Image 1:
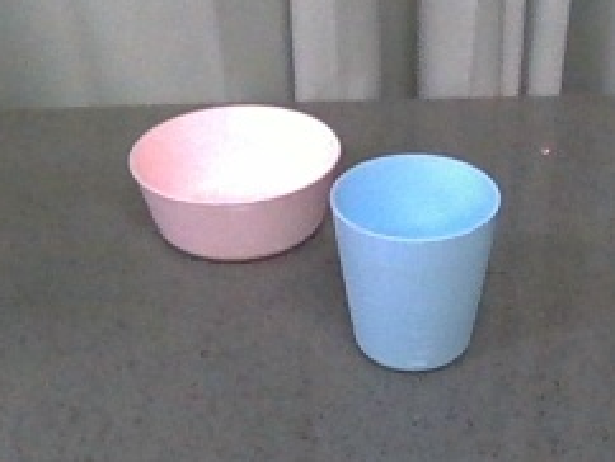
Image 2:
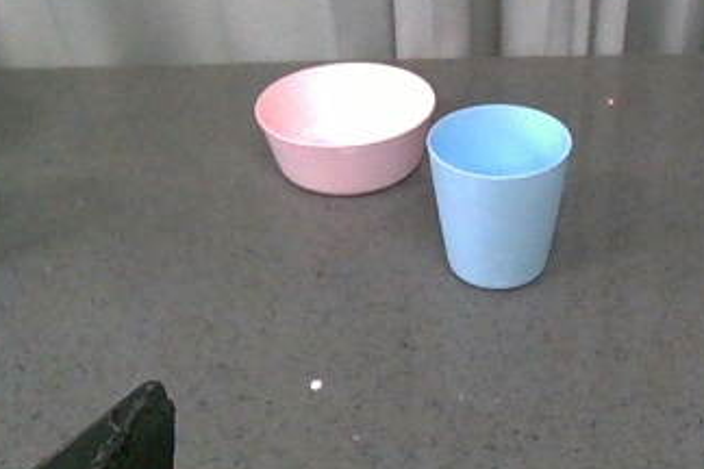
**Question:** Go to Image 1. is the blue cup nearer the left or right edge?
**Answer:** Right.

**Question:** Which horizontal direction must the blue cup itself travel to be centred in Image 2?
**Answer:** Left.

